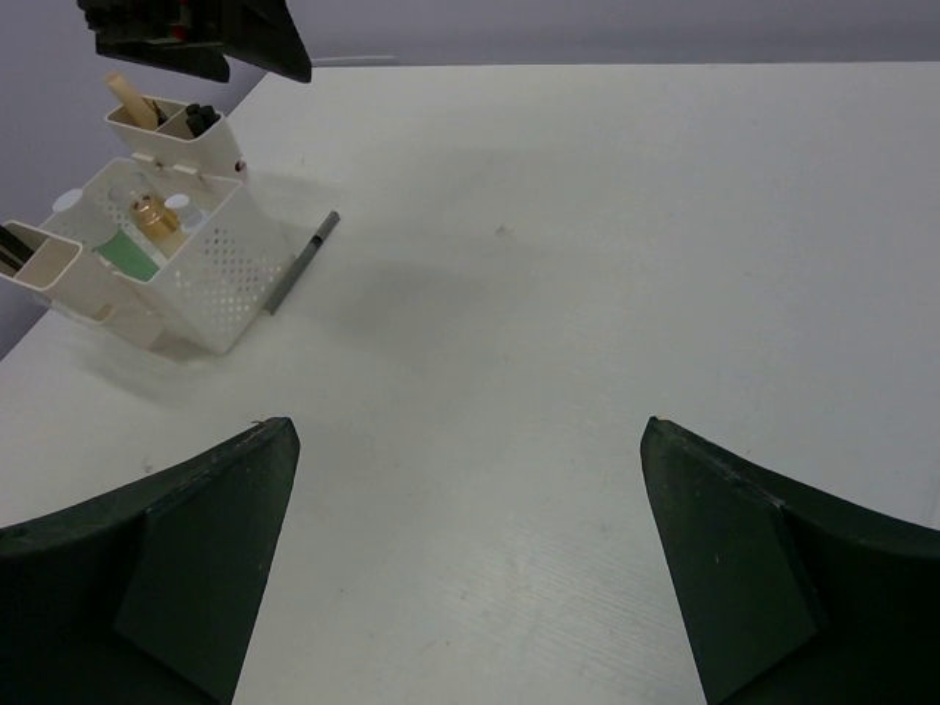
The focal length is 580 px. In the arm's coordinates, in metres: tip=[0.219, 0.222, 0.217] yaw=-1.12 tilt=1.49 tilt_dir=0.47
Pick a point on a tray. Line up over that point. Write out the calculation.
Tray: pixel (206, 279)
Where the gripper would land: (575, 612)
Error right in the picture ≈ -0.266 m
Error up in the picture ≈ 0.256 m
Picture right, in the arm's axes = (cos(yaw), sin(yaw)) = (cos(-1.12), sin(-1.12)) = (0.436, -0.900)
Picture up, in the arm's axes = (-sin(yaw), cos(yaw)) = (0.900, 0.436)
Move = error right × picture right + error up × picture up = -0.266 × (0.436, -0.900) + 0.256 × (0.900, 0.436) = (0.114, 0.351) m
New position = tip + move = (0.219, 0.222) + (0.114, 0.351) = (0.333, 0.573) m
Distance to move = √(0.114² + 0.351²) = 0.369 m
Lined up to begin with (within 0.02 m)? 0.369 ≥ 0.02, so no
